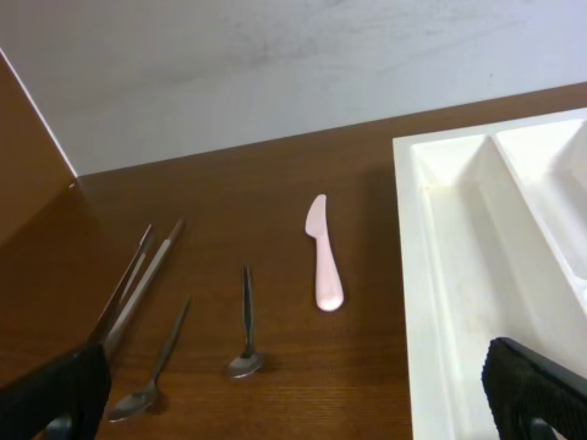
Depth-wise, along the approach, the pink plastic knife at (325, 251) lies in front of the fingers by 0.24 m.
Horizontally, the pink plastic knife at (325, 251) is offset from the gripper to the right.
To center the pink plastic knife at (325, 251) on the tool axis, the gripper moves 0.02 m right and 0.11 m down.
